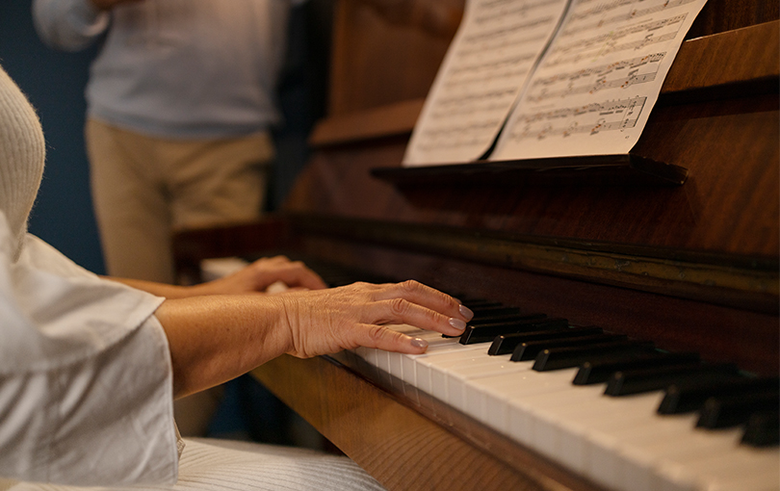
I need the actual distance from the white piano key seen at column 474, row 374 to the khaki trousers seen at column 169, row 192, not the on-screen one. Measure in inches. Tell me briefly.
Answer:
It's about 40.2 in.
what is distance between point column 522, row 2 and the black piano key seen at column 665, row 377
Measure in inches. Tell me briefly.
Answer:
Approximately 19.3 in.
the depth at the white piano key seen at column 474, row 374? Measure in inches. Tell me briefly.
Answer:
Maybe 21.3 in.
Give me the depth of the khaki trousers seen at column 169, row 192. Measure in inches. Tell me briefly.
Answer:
I'd say 56.7 in.
